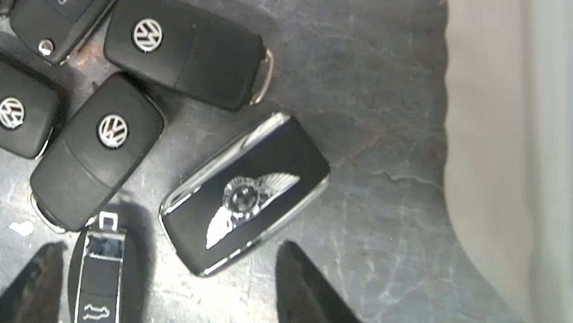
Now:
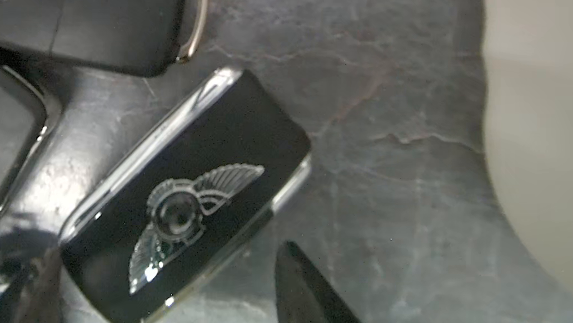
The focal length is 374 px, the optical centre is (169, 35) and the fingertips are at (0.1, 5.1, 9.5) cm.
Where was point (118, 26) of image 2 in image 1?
[218, 77]
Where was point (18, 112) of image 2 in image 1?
[148, 121]
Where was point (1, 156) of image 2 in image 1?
[134, 147]
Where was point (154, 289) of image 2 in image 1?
[222, 248]
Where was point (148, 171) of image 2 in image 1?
[228, 169]
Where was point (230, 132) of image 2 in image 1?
[279, 153]
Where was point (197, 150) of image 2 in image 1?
[258, 160]
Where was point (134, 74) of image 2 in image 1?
[222, 109]
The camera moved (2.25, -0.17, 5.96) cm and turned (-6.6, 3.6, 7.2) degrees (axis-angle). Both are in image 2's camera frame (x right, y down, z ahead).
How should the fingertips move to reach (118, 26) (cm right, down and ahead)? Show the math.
In image 1: (218, 77)
Lens distortion: small
Corrected for the turn = (218, 77) rotated by (6.6, -3.6, -7.2) degrees = (196, 29)
Parallax in x = 196 - 118 = 78 px
Pixels from centre = 196 - 169 = 27 px
Depth = (focal length * move right - pixels from centre * move ahead) / parallax = (374 * 2.25 - 27 * 5.96) / 78 = (841.5 - 160.92) / 78 = 680.58 / 78 = 8.7 cm
Right of the camera = (x - centre x) * depth / focal length = (118 - 169) * 8.7 / 374 = -1.2 cm
Down from the camera = (y - centre y) * depth / focal length = (26 - 35) * 8.7 / 374 = -0.2 cm
From the fingertips = (right, down, depth) - fingertips = (-1.2, -0.2, 8.7) - (0.1, 5.1, 9.5) = (-1.3, -5.3, -0.8) cm
Would closing now pinch that exact spot? no
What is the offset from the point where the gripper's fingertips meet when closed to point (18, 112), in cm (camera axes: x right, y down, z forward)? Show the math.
In image 1: (148, 121)
Lens distortion: small
Corrected for the turn = (148, 121) rotated by (6.6, -3.6, -7.2) degrees = (133, 80)
Parallax in x = 133 - 18 = 115 px
Pixels from centre = 133 - 169 = -36 px
Depth = (focal length * move right - pixels from centre * move ahead) / parallax = (374 * 2.25 - (-36) * 5.96) / 115 = (841.5 - (-214.56)) / 115 = 1056.06 / 115 = 9.2 cm
Right of the camera = (x - centre x) * depth / focal length = (18 - 169) * 9.2 / 374 = -3.7 cm
Down from the camera = (y - centre y) * depth / focal length = (112 - 35) * 9.2 / 374 = 1.9 cm
From the fingertips = (right, down, depth) - fingertips = (-3.7, 1.9, 9.2) - (0.1, 5.1, 9.5) = (-3.8, -3.2, -0.3) cm
Would closing now pinch that exact spot? no
